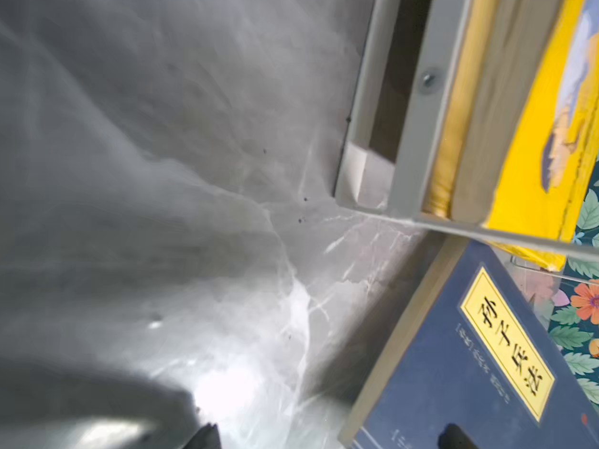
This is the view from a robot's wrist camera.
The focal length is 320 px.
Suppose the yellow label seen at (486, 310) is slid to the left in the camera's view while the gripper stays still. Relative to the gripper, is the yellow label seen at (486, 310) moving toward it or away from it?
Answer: toward it
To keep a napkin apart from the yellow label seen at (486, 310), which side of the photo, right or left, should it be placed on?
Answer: left
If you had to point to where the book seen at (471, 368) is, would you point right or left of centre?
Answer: right
